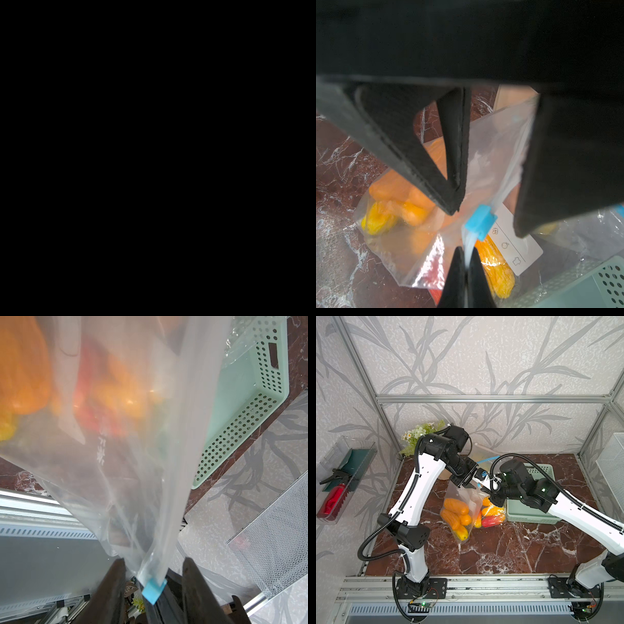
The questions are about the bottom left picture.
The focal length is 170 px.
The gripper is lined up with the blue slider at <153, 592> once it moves 0 mm to the left and 21 mm down.
